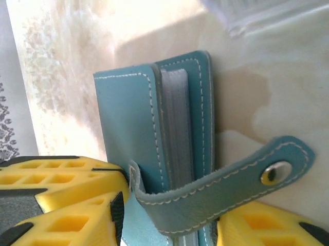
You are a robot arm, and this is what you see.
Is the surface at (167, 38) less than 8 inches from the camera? yep
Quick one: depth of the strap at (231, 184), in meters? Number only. 0.059
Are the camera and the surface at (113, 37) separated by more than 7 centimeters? yep
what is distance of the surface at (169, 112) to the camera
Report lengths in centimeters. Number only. 7.4
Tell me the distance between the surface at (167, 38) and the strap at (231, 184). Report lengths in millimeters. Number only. 72
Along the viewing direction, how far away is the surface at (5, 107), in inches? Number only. 20.3
